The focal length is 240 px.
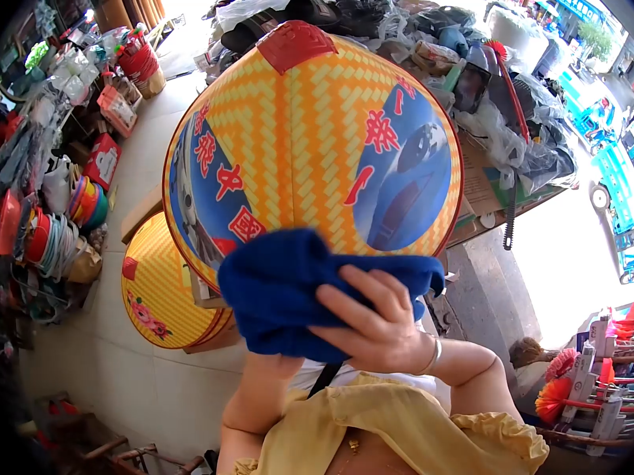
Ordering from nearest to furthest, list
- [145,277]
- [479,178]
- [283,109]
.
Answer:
1. [283,109]
2. [479,178]
3. [145,277]

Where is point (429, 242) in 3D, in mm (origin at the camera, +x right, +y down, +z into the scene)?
(121, 6, 244)

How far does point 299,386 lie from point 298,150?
0.484 meters

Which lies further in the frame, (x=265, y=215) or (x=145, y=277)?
(x=145, y=277)

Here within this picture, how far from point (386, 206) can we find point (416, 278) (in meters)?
0.083

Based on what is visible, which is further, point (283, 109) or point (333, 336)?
point (333, 336)

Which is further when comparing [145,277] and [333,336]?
[145,277]

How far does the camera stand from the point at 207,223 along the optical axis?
0.729ft

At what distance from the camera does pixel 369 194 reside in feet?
0.642

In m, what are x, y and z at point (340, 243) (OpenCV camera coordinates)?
(0.020, 0.005, 0.208)

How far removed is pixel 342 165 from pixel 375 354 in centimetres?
16.4

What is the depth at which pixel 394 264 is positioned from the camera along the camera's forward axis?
220 mm

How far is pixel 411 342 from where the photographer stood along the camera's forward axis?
222mm

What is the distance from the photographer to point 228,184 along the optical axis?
0.193 metres

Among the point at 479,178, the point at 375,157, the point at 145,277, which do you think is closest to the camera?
the point at 375,157

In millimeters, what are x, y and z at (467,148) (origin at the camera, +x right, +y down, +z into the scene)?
(331, -195, 435)

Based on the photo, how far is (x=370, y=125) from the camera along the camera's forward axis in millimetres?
174

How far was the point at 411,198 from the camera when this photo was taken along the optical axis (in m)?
0.215

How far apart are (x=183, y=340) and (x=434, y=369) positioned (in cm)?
58.5

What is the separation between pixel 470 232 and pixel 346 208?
1.104 ft

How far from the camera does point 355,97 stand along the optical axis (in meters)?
0.161

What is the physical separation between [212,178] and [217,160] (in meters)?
0.018

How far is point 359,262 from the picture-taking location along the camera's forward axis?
0.708 feet
